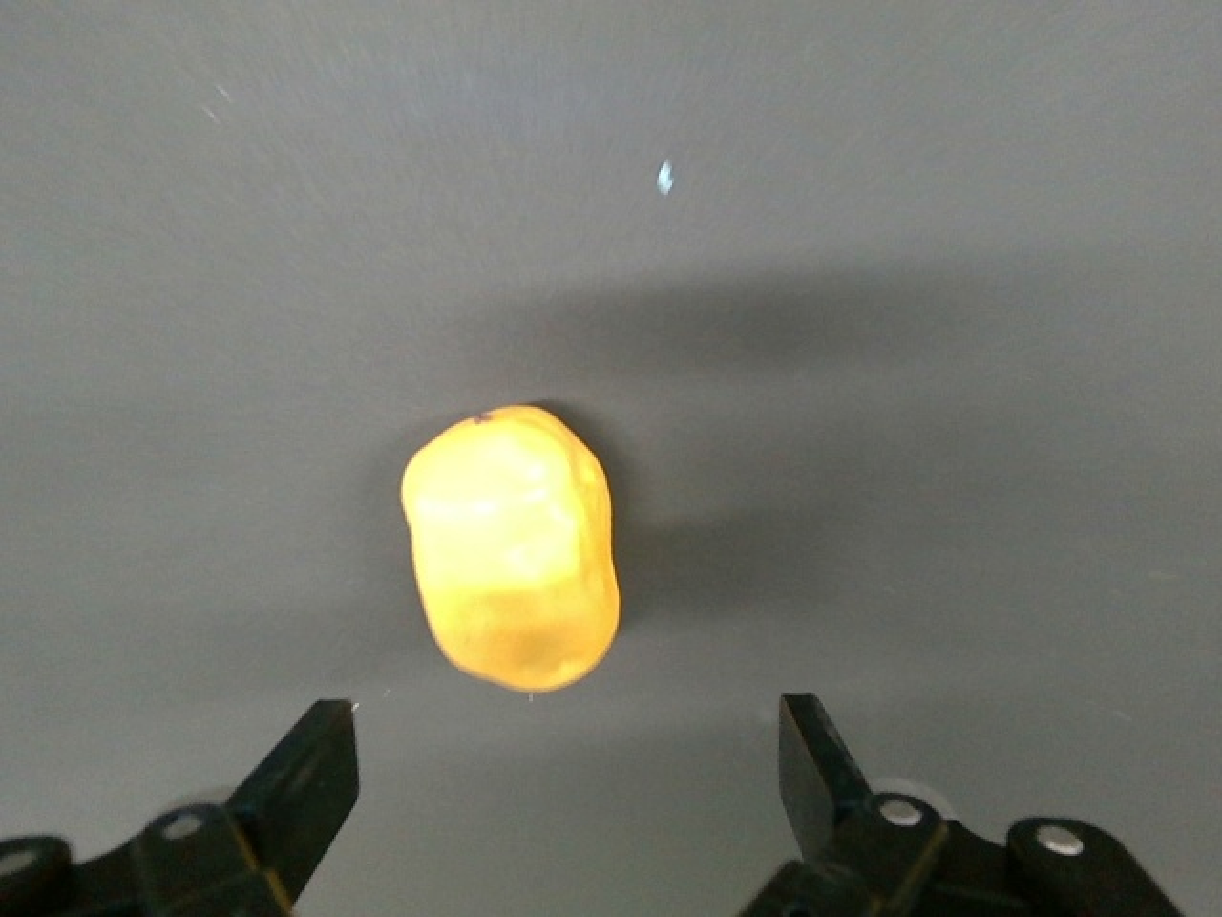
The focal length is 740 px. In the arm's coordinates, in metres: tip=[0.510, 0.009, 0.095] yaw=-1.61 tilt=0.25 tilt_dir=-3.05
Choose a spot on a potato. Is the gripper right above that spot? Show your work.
Potato: at (512, 547)
Spot straight below the gripper: (574, 609)
Gap right in the image ≈ -0.017 m
Gap up in the image ≈ 0.021 m
Image right, in the arm's axes = (cos(yaw), sin(yaw)) = (cos(-1.61), sin(-1.61)) = (-0.039, -0.999)
Image up, in the arm's axes = (-sin(yaw), cos(yaw)) = (0.999, -0.039)
Move = gap right * image right + gap up * image up = -0.017 * (-0.039, -0.999) + 0.021 * (0.999, -0.039) = (0.022, 0.016) m
Target = tip + move = (0.510, 0.009) + (0.022, 0.016) = (0.532, 0.025) m
Distance to move = sqrt(0.022^2 + 0.016^2) = 0.027 m
Lined up (within 0.02 m)? 0.027 >= 0.02, so no
